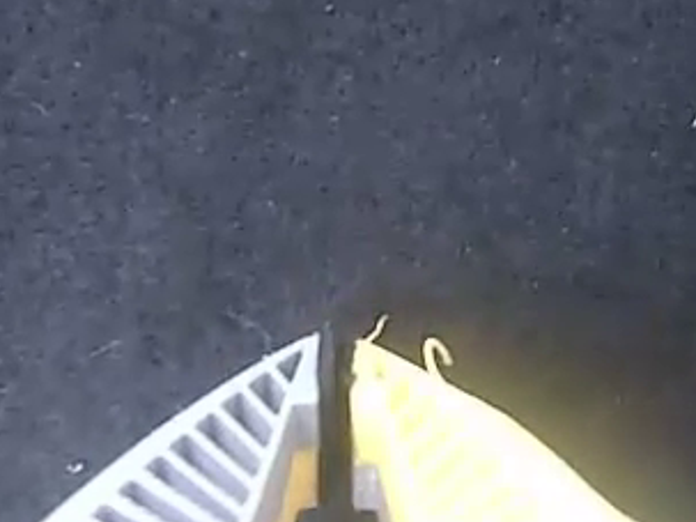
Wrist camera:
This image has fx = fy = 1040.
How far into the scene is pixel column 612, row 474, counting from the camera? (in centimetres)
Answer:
14 cm.
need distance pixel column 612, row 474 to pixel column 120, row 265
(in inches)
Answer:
3 in.
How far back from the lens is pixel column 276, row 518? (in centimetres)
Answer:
10 cm.
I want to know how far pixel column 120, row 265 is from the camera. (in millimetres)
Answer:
144 mm.
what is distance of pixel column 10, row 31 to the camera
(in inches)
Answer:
6 in.
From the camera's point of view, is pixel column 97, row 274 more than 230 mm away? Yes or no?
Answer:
No.
